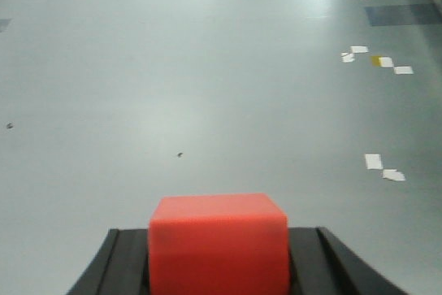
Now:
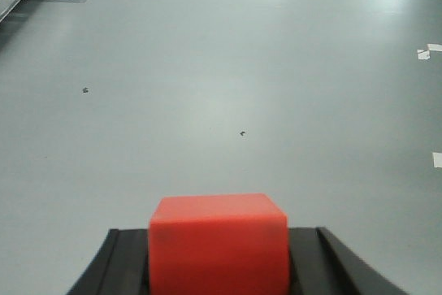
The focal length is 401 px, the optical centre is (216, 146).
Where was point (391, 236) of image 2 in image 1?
hidden
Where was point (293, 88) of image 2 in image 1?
[230, 100]
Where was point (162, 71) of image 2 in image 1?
[94, 95]
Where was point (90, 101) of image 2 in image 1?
[17, 137]
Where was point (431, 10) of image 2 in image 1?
[351, 14]
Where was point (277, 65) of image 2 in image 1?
[212, 79]
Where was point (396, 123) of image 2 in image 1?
[331, 125]
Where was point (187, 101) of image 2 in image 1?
[123, 125]
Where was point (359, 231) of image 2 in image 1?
hidden
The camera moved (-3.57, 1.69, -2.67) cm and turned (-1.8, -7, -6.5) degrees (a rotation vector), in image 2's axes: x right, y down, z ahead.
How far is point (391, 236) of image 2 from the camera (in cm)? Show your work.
Match in image 1: hidden, so can't triangulate
Depth by eye ≈ 117.5 cm
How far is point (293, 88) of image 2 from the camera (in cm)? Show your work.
Match in image 1: (230, 100)
Lens distortion: small
Corrected for the turn = (230, 100) rotated by (1.8, 7, 6.5) degrees = (286, 91)
Shift in x = 286 - 293 = -7 px, too small to triangulate
Depth by eye ≈ 160.0 cm
